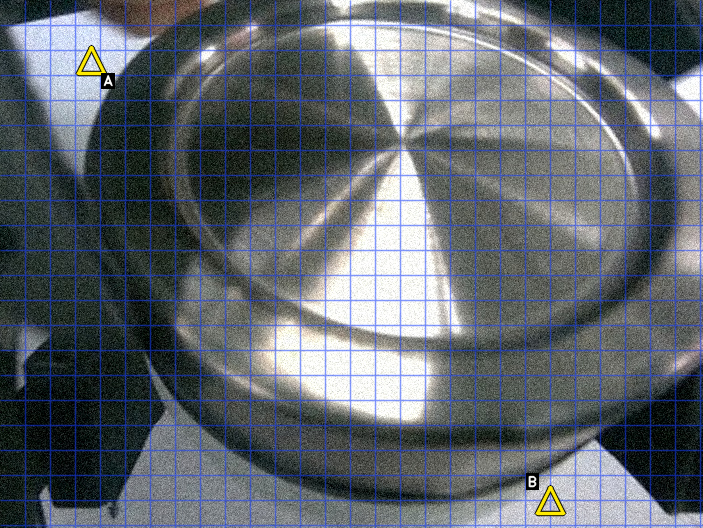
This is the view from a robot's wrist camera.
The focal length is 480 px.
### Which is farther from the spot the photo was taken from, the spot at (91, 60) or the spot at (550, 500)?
The spot at (91, 60) is the more distant one.

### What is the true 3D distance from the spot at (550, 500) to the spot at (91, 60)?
That's roughly 0.383 m.

